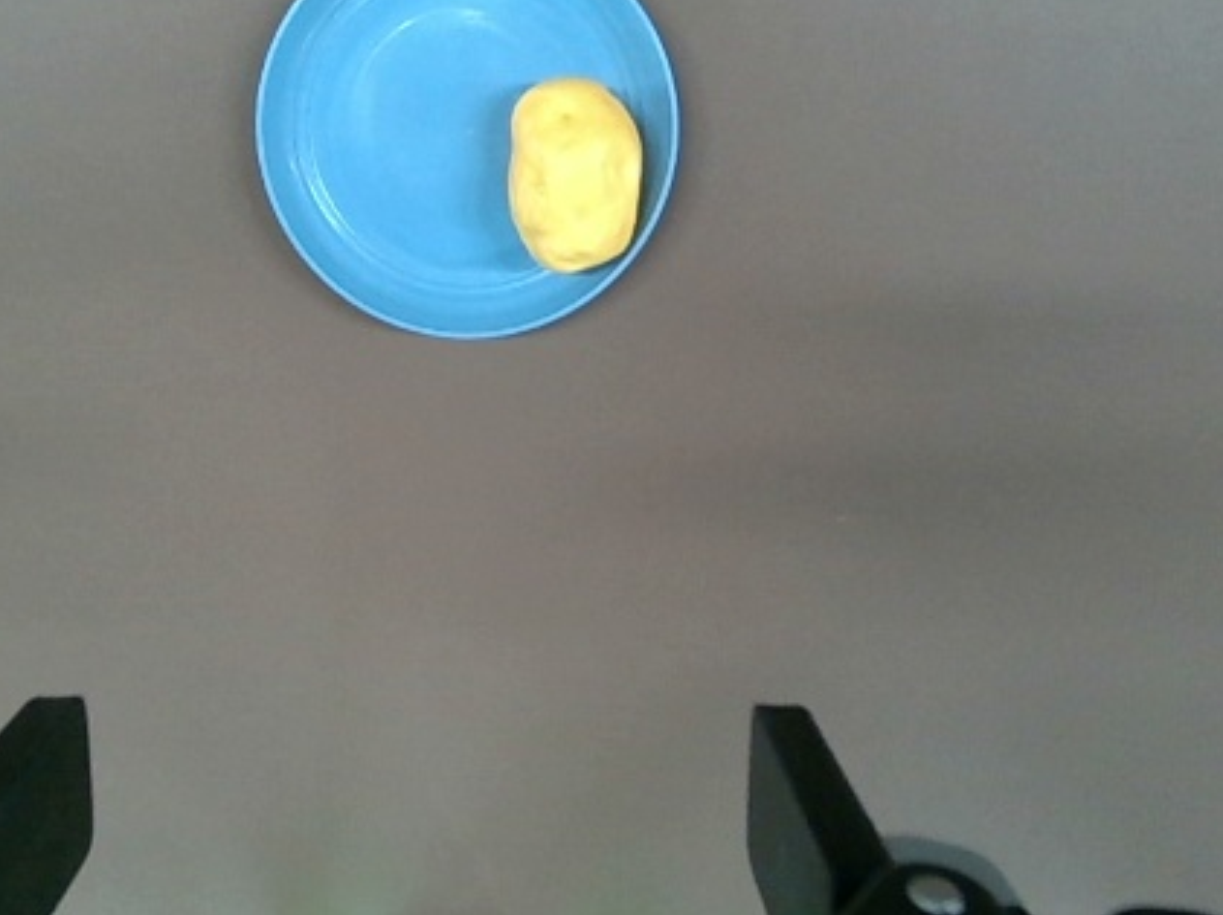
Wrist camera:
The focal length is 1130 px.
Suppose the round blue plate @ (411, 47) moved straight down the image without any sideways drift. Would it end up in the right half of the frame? No
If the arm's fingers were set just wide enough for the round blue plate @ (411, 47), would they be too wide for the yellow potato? Yes
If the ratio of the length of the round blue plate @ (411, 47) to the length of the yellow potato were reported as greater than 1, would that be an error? No
